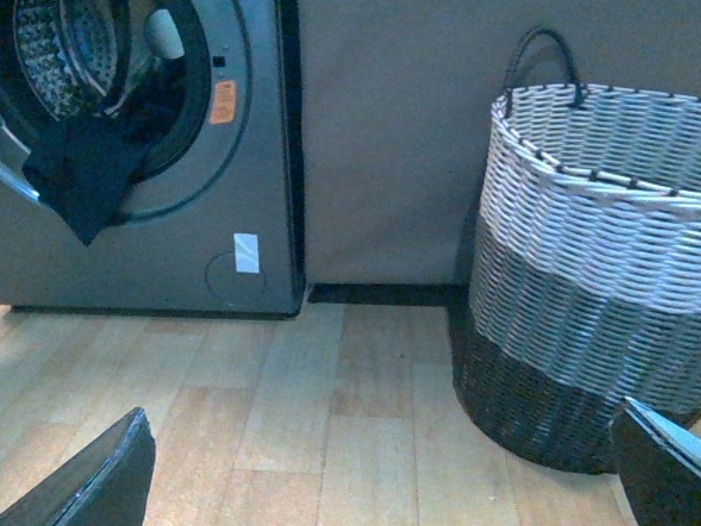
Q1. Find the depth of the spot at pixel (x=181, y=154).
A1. 88.3 cm.

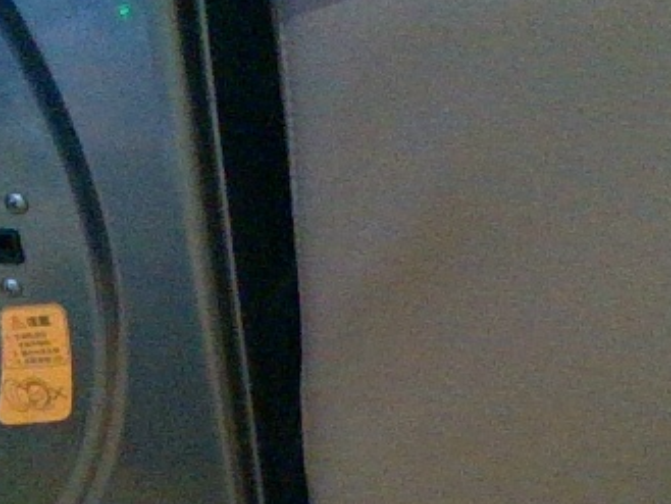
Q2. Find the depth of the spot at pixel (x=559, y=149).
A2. 31.0 cm.

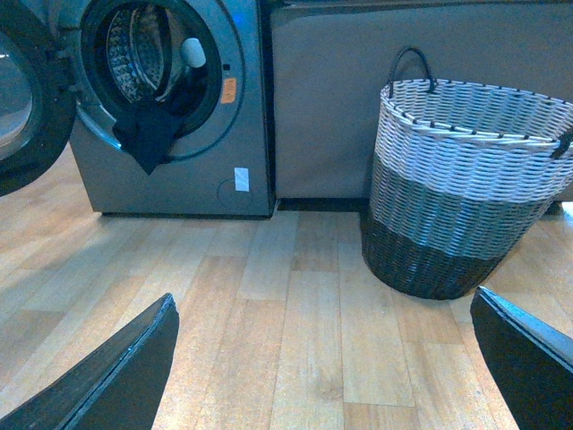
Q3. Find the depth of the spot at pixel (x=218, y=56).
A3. 90.4 cm.

